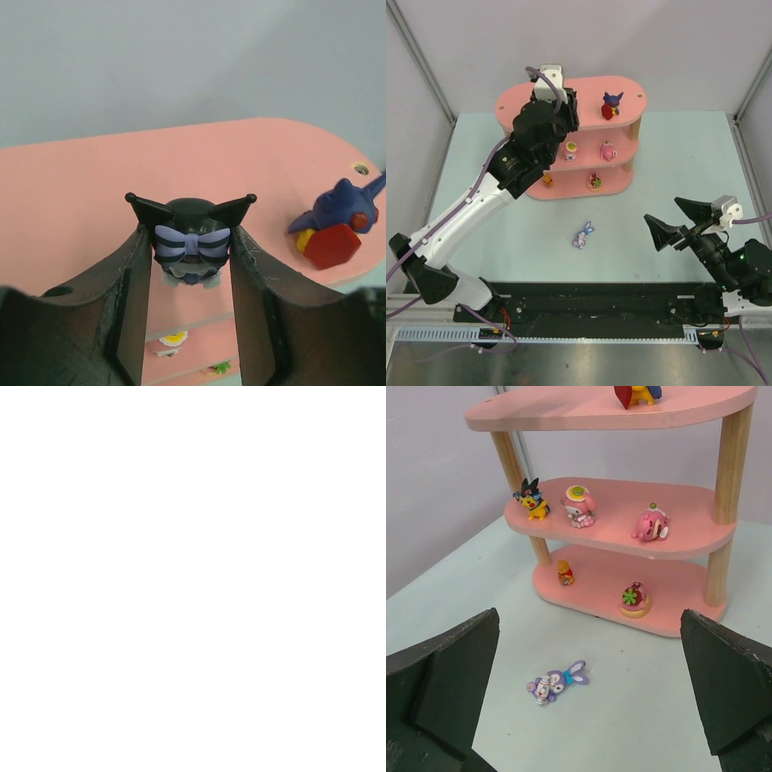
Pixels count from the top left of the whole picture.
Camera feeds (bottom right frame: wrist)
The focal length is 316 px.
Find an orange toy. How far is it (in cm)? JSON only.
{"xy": [564, 572], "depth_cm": 61.3}
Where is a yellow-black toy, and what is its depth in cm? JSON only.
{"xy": [532, 499], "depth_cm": 48.1}
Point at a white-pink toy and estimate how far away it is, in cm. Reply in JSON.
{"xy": [581, 505], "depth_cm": 44.1}
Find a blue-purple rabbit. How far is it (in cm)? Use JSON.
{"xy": [556, 682], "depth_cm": 47.9}
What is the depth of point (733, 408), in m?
0.296
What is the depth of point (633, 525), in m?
0.453
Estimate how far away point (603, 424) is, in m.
0.326
